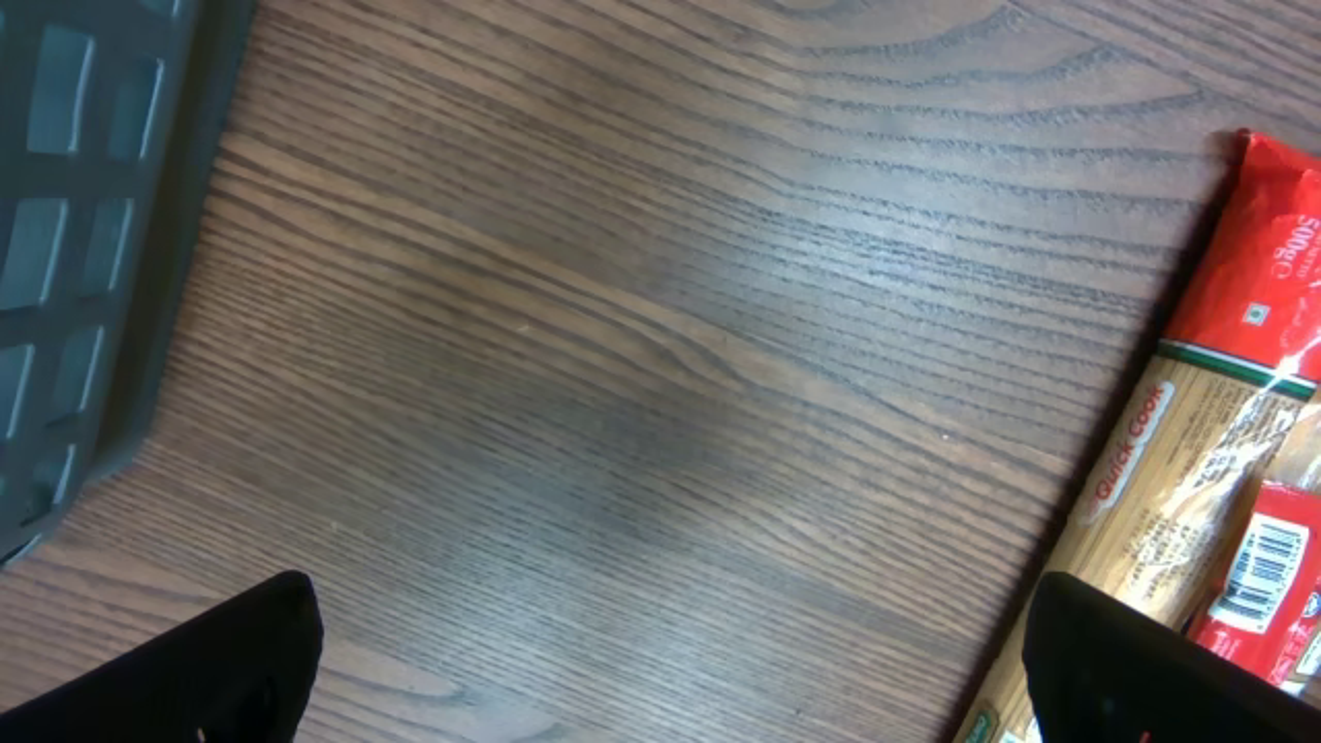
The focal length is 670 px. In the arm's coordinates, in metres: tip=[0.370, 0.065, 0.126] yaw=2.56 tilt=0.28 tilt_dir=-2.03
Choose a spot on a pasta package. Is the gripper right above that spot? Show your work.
Pasta package: pixel (1227, 384)
Going straight down, the gripper lands at: (674, 404)
Error right in the image ≈ 0.161 m
Error up in the image ≈ 0.015 m
Image right, in the arm's axes = (cos(yaw), sin(yaw)) = (cos(2.56), sin(2.56)) = (-0.836, 0.549)
Image up, in the arm's axes = (-sin(yaw), cos(yaw)) = (-0.549, -0.836)
Move = error right × image right + error up × image up = 0.161 × (-0.836, 0.549) + 0.015 × (-0.549, -0.836) = (-0.143, 0.076) m
Target = tip + move = (0.370, 0.065) + (-0.143, 0.076) = (0.227, 0.141) m
Distance to move = √((-0.143)² + 0.076²) = 0.162 m
Lined up (within 0.02 m)? 0.162 ≥ 0.02, so no
